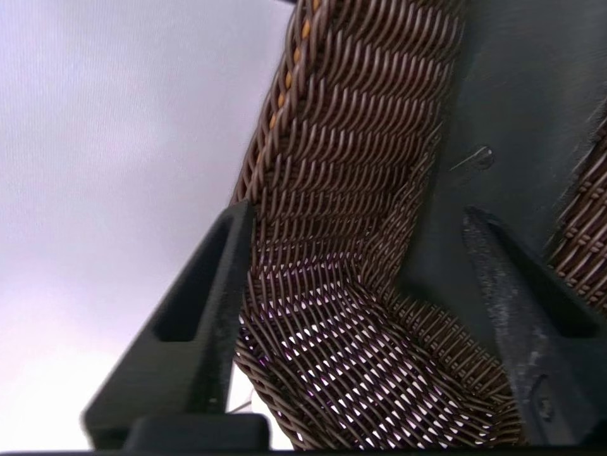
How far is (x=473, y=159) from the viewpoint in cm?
19.0

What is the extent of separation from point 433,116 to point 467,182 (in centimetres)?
3.9

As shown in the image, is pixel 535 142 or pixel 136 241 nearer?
pixel 535 142

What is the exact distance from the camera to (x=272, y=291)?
0.24 meters

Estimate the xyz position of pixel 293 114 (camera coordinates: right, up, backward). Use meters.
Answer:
(-0.004, 0.046, -0.167)

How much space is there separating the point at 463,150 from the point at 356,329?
0.13 m

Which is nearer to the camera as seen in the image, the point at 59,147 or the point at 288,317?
the point at 288,317

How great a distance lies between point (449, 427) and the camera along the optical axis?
21.8 cm

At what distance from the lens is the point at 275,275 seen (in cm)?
23.1

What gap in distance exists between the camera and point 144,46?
313mm

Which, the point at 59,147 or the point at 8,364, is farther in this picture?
the point at 8,364

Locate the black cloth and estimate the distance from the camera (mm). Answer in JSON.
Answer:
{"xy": [494, 151], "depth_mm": 182}

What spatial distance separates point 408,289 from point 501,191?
0.08 meters

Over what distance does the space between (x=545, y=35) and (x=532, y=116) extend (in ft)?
0.10

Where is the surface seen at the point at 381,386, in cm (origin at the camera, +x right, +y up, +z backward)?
(4.6, -9.3, -23.5)

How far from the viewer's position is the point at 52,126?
0.32 m

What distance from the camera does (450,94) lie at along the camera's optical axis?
0.19 metres

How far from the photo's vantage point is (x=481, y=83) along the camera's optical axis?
0.18m
